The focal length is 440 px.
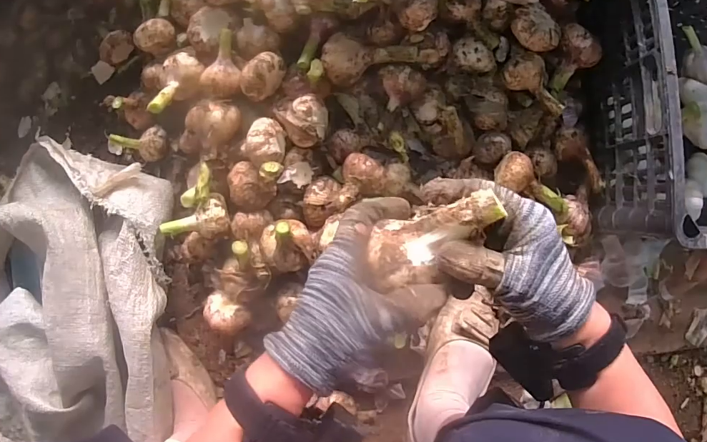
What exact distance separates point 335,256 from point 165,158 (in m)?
0.35

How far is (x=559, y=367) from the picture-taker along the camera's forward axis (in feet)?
0.88

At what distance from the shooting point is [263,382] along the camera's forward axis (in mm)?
247

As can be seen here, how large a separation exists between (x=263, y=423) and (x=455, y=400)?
26.6 cm

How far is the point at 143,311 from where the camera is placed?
1.409ft

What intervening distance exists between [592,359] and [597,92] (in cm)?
36.0

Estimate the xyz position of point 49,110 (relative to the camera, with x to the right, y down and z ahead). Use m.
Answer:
(-0.451, -0.175, 0.525)

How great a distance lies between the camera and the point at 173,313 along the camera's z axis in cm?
53.5

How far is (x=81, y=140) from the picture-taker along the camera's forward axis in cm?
53.9

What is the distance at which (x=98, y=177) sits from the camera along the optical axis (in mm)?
469

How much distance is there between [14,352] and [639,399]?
660 mm

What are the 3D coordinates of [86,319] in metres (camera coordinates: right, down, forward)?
(-0.297, 0.097, 0.413)

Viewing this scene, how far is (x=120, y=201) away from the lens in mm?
459

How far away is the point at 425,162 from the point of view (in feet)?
1.69

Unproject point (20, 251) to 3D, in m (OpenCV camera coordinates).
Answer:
(-0.476, 0.026, 0.493)

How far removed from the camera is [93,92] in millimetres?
527

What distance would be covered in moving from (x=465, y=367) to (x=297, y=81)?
36.4 cm
